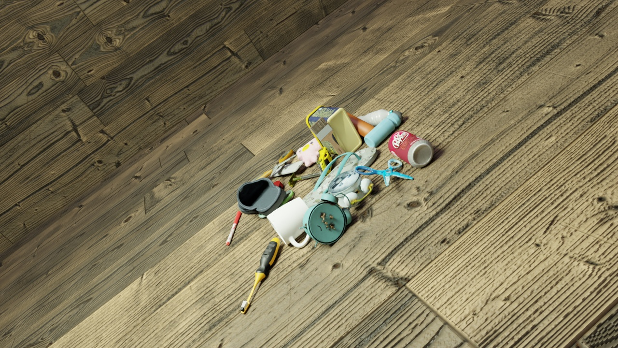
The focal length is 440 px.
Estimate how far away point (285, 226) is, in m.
0.98
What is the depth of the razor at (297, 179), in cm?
123.6
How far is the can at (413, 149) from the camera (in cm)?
100.9
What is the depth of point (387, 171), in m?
0.99
